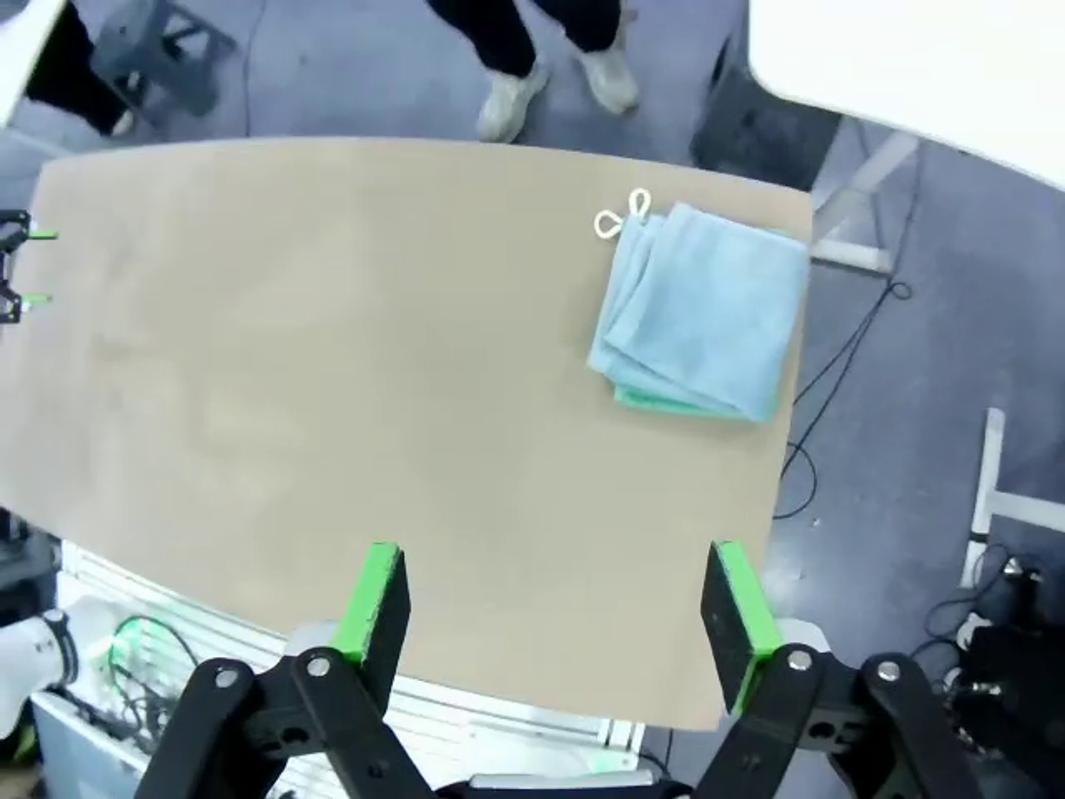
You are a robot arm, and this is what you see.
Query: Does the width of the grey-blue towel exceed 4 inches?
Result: Yes
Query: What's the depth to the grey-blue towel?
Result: 22.0 inches
